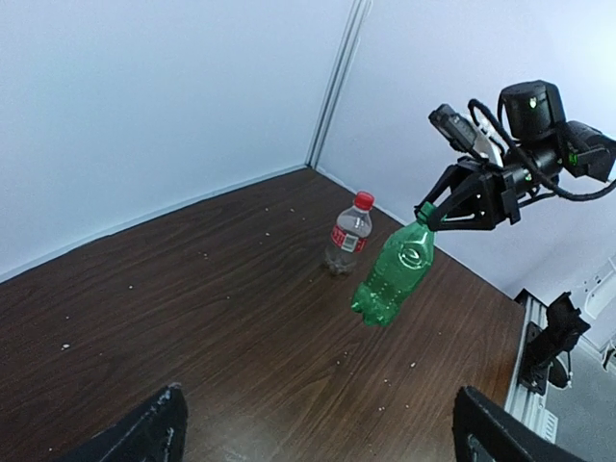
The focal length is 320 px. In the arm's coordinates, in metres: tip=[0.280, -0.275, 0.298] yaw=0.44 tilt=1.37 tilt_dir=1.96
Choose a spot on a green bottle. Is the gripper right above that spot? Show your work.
Green bottle: pixel (405, 259)
Where the gripper would land: below the image
Offset right in the image ≈ 0.125 m
Offset up in the image ≈ 0.231 m
Image right, in the arm's axes = (cos(yaw), sin(yaw)) = (cos(0.44), sin(0.44)) = (0.905, 0.426)
Image up, in the arm's axes = (-sin(yaw), cos(yaw)) = (-0.426, 0.905)
Move = offset right * image right + offset up * image up = 0.125 * (0.905, 0.426) + 0.231 * (-0.426, 0.905) = (0.015, 0.262) m
Goal = tip + move = (0.280, -0.275) + (0.015, 0.262) = (0.295, -0.013) m
Length of the move = sqrt(0.015^2 + 0.262^2) = 0.262 m
Lined up (within 0.02 m)? 0.262 >= 0.02, so no
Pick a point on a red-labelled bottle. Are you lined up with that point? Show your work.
Red-labelled bottle: pixel (351, 230)
Where the gripper would land: below the image
Offset right in the image ≈ 0.101 m
Offset up in the image ≈ 0.392 m
Image right, in the arm's axes = (cos(yaw), sin(yaw)) = (cos(0.44), sin(0.44)) = (0.905, 0.426)
Image up, in the arm's axes = (-sin(yaw), cos(yaw)) = (-0.426, 0.905)
Move = offset right * image right + offset up * image up = 0.101 * (0.905, 0.426) + 0.392 * (-0.426, 0.905) = (-0.076, 0.398) m
Goal = tip + move = (0.280, -0.275) + (-0.076, 0.398) = (0.204, 0.123) m
Length of the move = sqrt((-0.076)^2 + 0.398^2) = 0.405 m
Lined up (within 0.02 m)? 0.405 >= 0.02, so no
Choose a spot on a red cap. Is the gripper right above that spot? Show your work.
Red cap: pixel (364, 199)
Where the gripper would land: below the image
Offset right in the image ≈ 0.105 m
Offset up in the image ≈ 0.402 m
Image right, in the arm's axes = (cos(yaw), sin(yaw)) = (cos(0.44), sin(0.44)) = (0.905, 0.426)
Image up, in the arm's axes = (-sin(yaw), cos(yaw)) = (-0.426, 0.905)
Move = offset right * image right + offset up * image up = 0.105 * (0.905, 0.426) + 0.402 * (-0.426, 0.905) = (-0.076, 0.409) m
Goal = tip + move = (0.280, -0.275) + (-0.076, 0.409) = (0.204, 0.134) m
Length of the move = sqrt((-0.076)^2 + 0.409^2) = 0.416 m
Lined up (within 0.02 m)? 0.416 >= 0.02, so no
